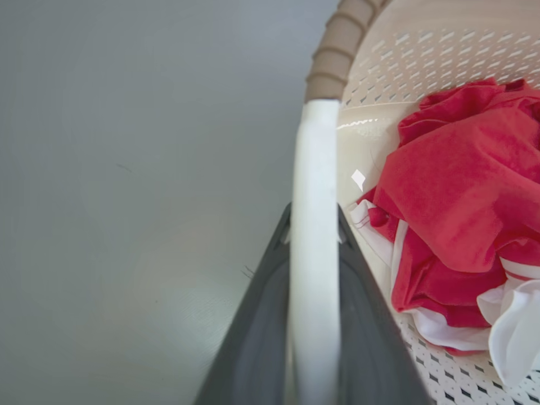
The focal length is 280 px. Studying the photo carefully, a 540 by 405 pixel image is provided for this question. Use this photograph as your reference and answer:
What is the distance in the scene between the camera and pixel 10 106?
11.48 inches

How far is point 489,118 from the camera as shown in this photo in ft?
0.495

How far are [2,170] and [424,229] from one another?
0.389 m

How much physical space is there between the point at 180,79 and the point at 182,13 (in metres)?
0.075

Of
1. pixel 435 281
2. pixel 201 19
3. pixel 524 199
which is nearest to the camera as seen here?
pixel 524 199

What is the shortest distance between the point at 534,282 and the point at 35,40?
0.481 meters

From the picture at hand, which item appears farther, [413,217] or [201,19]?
[201,19]

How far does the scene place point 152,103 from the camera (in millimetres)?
275

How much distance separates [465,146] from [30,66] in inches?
15.89

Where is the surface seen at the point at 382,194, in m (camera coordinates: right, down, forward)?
(0.078, -0.005, 0.183)

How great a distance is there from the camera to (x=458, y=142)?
0.507ft

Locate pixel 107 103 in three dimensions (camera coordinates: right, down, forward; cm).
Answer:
(-16.1, -9.9, 28.3)

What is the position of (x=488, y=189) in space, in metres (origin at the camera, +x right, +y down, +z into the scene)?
(0.128, -0.008, 0.144)

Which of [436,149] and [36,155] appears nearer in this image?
[436,149]

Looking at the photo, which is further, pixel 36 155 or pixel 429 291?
pixel 36 155

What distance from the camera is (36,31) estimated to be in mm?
289

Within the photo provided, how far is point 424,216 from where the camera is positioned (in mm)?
163

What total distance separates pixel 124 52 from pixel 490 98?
1.093 feet

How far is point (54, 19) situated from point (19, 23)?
0.118 feet

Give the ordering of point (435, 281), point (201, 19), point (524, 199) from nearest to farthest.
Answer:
point (524, 199) → point (435, 281) → point (201, 19)

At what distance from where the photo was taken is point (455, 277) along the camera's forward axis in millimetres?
186

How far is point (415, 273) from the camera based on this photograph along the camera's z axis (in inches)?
7.77

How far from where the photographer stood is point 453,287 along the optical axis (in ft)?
0.620
